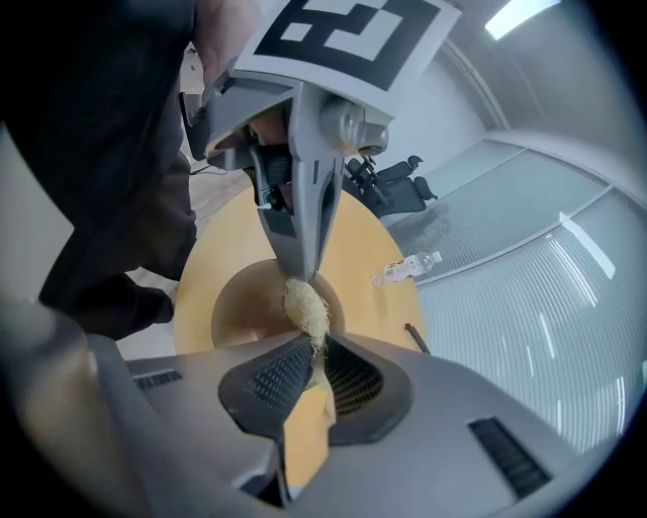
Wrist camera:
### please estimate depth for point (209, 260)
about 8.6in

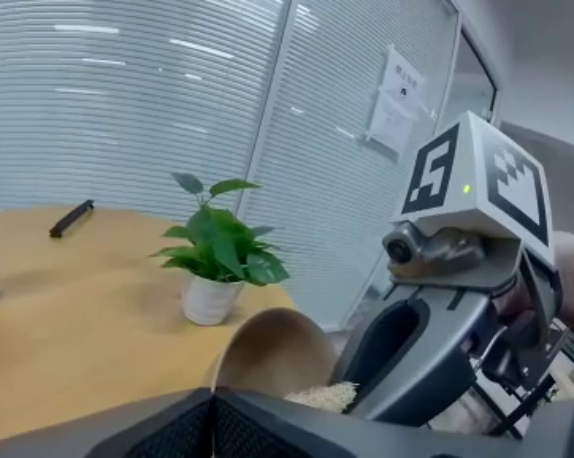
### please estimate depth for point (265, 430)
about 2.5in

